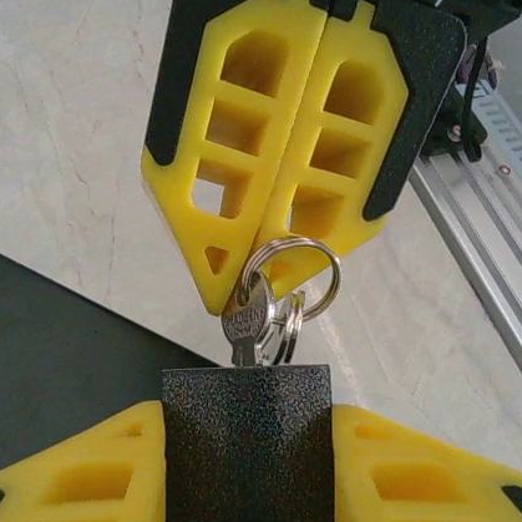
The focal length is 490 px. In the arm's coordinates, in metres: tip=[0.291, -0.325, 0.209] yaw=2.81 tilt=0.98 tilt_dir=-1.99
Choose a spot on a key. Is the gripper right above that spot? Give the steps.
Key: pixel (249, 320)
Where the gripper would land: (251, 435)
Gap right in the image ≈ -0.001 m
Gap up in the image ≈ 0.023 m
Image right, in the arm's axes = (cos(yaw), sin(yaw)) = (cos(2.81), sin(2.81)) = (-0.946, 0.326)
Image up, in the arm's axes = (-sin(yaw), cos(yaw)) = (-0.326, -0.946)
Move = gap right × image right + gap up × image up = -0.001 × (-0.946, 0.326) + 0.023 × (-0.326, -0.946) = (-0.007, -0.022) m
Target = tip + move = (0.291, -0.325) + (-0.007, -0.022) = (0.284, -0.347) m
Length of the move = √((-0.007)² + (-0.022)²) = 0.023 m
Lined up (within 0.02 m)? 0.023 ≥ 0.02, so no
